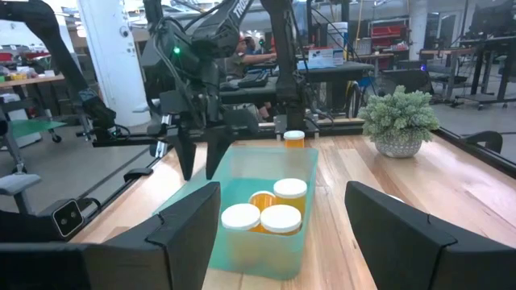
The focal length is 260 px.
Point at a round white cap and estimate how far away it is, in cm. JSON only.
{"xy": [291, 186], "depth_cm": 35.1}
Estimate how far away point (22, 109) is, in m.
3.221
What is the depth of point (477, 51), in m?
3.568
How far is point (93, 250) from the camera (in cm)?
3.7
